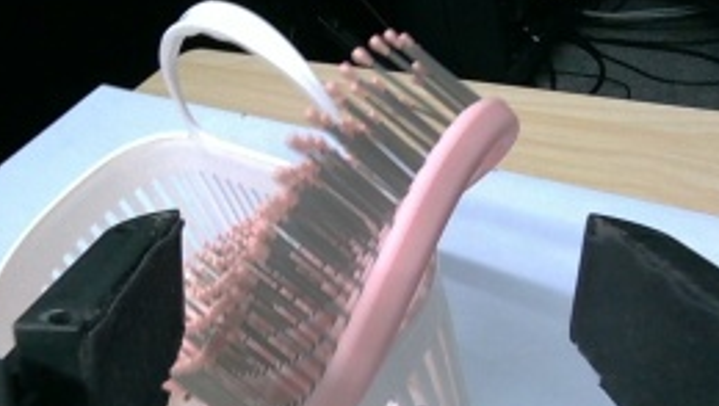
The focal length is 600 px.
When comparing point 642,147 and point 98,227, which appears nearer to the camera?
point 98,227

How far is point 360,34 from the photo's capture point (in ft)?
4.477

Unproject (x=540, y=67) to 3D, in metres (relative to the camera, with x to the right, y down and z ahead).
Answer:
(0.425, -0.321, 1.451)

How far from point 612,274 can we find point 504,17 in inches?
50.78

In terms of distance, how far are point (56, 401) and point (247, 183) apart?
17.0cm

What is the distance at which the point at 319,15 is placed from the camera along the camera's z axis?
1.352 metres

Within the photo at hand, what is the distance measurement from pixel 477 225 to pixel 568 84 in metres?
1.241

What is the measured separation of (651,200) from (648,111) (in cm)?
7.1

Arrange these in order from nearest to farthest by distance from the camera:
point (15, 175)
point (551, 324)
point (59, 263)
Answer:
1. point (59, 263)
2. point (551, 324)
3. point (15, 175)

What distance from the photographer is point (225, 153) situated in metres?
0.224

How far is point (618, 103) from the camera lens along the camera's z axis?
1.179ft

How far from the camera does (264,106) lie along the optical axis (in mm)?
465

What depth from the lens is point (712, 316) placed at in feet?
0.234

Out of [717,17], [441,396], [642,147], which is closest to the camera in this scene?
[441,396]

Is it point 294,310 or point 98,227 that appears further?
point 98,227

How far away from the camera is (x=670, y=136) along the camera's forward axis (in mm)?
331

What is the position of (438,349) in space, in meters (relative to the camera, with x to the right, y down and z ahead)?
(0.022, 0.041, 0.170)

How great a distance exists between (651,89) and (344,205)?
138.4 centimetres

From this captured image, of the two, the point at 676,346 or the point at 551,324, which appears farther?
the point at 551,324

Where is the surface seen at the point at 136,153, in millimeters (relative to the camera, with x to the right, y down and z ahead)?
(-91, -20, 240)

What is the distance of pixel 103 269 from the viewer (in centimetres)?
7.6

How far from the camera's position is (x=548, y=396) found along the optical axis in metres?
0.226

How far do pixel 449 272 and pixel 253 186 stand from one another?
10.4 centimetres
